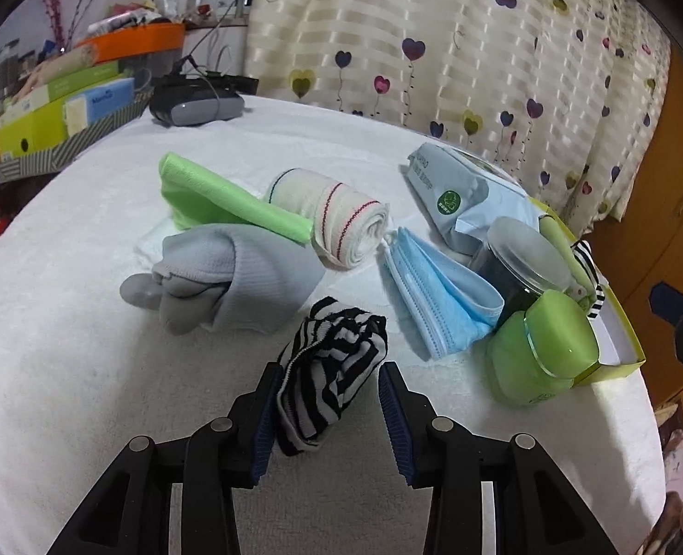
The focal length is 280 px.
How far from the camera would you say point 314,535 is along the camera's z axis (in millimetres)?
76

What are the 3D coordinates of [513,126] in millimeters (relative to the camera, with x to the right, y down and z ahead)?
(513, -457, 646)

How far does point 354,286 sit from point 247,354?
78 millimetres

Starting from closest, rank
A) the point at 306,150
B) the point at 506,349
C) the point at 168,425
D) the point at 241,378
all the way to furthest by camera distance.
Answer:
the point at 168,425
the point at 241,378
the point at 506,349
the point at 306,150

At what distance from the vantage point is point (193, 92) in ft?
0.968

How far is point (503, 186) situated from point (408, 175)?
13.0 centimetres

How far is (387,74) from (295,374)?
0.737m

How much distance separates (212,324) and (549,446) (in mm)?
208

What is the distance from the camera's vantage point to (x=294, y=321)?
0.145 m

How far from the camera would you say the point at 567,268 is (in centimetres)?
15.6

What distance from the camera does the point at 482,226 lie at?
0.654ft

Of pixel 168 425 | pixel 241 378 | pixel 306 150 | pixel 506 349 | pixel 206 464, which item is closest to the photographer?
pixel 206 464

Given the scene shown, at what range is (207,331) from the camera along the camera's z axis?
5.05 inches

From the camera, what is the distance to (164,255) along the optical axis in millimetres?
97

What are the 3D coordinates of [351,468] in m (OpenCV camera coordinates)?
(0.005, 0.080, 0.100)

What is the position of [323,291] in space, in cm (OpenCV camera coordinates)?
(-1.1, 0.8, 16.6)

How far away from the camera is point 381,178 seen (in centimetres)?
30.0

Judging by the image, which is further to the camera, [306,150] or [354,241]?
[306,150]

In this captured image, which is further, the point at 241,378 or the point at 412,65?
the point at 412,65

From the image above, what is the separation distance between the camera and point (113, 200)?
18.0 cm

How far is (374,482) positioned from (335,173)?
0.268 m

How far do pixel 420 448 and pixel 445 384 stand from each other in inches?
3.16

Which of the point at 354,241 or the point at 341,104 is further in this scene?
the point at 341,104
